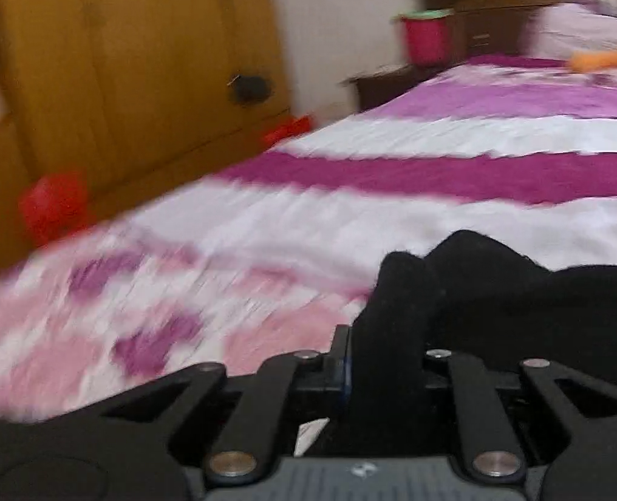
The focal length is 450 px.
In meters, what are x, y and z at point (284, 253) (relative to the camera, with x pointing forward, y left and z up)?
(0.457, 0.024, -0.003)

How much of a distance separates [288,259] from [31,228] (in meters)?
1.570

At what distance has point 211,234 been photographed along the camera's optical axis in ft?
1.846

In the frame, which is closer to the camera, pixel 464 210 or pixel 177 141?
pixel 464 210

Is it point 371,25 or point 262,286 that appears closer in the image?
point 262,286

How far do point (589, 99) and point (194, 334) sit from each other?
970 mm

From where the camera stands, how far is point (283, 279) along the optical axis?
1.360ft

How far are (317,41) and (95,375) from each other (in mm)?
2461

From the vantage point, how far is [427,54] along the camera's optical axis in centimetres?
184.6

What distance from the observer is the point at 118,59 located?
177.3cm

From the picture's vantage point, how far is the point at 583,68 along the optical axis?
115.2 cm

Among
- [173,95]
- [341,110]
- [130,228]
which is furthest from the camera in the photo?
[341,110]

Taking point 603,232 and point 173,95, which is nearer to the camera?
point 603,232

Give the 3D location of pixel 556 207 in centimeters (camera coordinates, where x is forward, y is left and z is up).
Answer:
(39.2, -24.0, 4.0)

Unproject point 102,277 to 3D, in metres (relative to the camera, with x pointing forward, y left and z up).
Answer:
(0.516, 0.254, -0.035)

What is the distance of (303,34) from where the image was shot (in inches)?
96.35

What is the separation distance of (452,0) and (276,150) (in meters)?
1.467

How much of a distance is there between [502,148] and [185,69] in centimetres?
184.9

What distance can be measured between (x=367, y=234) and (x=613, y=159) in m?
0.346

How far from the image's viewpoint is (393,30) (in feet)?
6.901

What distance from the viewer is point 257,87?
2.373 meters

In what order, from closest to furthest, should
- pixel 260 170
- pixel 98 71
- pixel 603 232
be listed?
pixel 603 232 < pixel 260 170 < pixel 98 71

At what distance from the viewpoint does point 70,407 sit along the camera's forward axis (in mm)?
307
